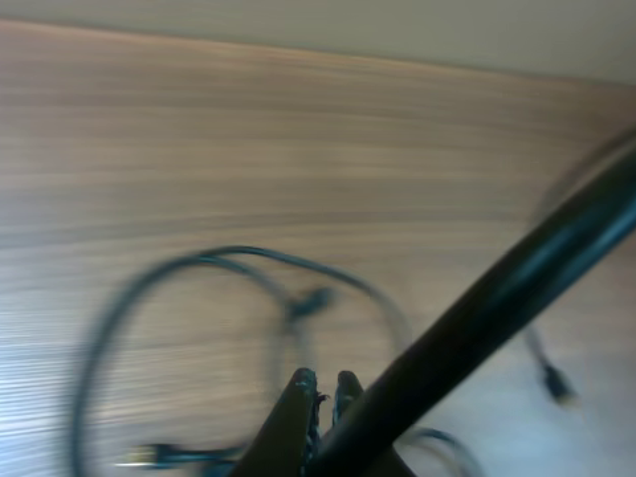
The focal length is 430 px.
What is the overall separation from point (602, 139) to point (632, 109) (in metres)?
0.11

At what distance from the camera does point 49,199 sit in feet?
1.16

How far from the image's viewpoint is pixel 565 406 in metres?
0.38

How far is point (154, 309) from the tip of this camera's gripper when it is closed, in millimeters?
272

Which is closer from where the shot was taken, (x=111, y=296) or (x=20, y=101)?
(x=111, y=296)

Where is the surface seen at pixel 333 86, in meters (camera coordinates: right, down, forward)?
(0.017, -0.171, 0.485)

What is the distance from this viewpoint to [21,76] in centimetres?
39.7

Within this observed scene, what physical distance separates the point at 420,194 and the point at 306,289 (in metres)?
0.17

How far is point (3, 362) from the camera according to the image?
295 mm

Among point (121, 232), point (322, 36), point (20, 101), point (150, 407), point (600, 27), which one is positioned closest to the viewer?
point (150, 407)

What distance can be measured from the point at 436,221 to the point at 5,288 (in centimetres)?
37.3

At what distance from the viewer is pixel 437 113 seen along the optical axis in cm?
50.8

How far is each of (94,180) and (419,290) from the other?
0.30 metres

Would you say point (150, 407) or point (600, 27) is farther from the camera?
point (600, 27)

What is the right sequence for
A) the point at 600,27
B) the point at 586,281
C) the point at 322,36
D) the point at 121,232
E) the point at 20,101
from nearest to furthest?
the point at 121,232, the point at 20,101, the point at 586,281, the point at 322,36, the point at 600,27

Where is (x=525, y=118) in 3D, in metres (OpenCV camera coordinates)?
(0.267, -0.154, 0.544)

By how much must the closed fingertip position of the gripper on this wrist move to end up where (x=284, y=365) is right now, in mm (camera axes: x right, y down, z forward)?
(-28, 66, 243)

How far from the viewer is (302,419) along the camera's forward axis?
0.227ft

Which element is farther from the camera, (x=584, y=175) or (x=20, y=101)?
(x=584, y=175)

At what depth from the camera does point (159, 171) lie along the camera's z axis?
0.39m

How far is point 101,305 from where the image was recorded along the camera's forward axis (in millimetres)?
326

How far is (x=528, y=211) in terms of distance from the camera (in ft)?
1.55

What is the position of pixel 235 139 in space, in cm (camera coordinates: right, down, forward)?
(-8.1, -9.7, 42.2)

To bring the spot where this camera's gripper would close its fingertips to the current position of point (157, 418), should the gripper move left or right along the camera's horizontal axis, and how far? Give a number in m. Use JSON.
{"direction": "left", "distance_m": 0.114}

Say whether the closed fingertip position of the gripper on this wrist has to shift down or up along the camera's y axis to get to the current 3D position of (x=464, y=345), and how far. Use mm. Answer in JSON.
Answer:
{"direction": "up", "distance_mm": 20}

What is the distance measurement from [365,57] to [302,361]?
1.212 feet

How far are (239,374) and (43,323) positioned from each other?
0.14 m
